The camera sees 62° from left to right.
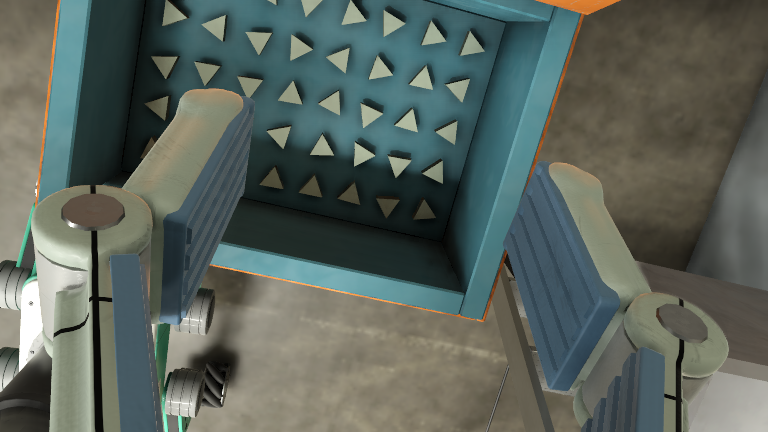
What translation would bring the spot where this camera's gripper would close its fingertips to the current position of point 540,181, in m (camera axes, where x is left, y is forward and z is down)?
(-0.031, 0.002, -0.004)

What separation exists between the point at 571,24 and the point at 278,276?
359 mm

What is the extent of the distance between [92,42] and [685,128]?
1.364m

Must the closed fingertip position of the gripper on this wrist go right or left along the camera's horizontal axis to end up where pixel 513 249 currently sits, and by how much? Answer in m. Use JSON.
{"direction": "right", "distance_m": 0.027}

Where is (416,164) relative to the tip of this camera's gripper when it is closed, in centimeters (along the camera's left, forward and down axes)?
(-3.8, 63.8, -5.8)

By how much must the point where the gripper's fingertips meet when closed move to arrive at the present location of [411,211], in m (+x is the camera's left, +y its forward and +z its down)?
(-0.033, 0.654, -0.003)

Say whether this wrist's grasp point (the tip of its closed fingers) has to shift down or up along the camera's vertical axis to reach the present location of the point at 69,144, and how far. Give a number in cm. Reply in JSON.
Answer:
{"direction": "up", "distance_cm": 6.1}

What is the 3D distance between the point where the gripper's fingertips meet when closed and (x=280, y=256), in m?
0.508

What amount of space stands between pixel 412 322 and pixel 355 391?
0.241 meters

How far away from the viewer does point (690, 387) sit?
0.309 ft

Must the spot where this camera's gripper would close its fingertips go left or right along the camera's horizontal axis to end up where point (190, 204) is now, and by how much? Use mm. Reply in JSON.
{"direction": "left", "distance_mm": 29}

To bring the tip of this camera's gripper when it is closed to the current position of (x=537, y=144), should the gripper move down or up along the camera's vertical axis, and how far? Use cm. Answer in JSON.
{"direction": "up", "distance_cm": 6.5}

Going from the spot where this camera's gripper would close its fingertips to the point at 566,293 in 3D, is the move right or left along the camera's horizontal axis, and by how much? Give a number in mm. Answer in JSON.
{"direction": "right", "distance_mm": 30}

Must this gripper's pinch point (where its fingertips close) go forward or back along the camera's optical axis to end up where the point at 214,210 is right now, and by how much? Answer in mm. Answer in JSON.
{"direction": "back", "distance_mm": 20}

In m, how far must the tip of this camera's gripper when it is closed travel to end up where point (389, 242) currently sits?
0.619

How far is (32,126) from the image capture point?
142.6cm

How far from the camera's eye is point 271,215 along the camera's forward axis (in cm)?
73.1

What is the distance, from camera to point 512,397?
1.709 m

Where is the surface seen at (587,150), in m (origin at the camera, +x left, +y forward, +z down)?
(-0.481, 1.527, -0.155)

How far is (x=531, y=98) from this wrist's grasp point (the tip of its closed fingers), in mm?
499
